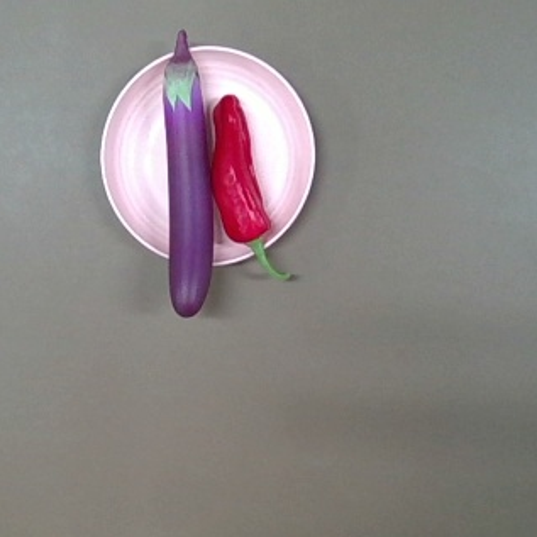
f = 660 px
| the long purple eggplant grasp width | 0.04 meters |
| the long purple eggplant long side | 0.25 meters |
| measured depth of the pink plate | 0.62 meters |
